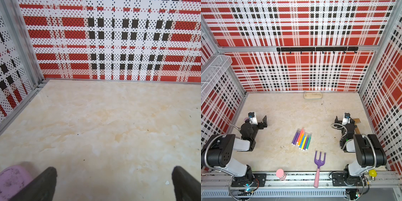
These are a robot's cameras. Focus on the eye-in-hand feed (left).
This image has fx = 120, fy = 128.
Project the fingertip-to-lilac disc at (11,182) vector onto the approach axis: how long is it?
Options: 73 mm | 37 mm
37 mm
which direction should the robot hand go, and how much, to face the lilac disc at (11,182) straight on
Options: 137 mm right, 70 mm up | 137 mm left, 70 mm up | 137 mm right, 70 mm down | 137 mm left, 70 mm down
137 mm left, 70 mm down
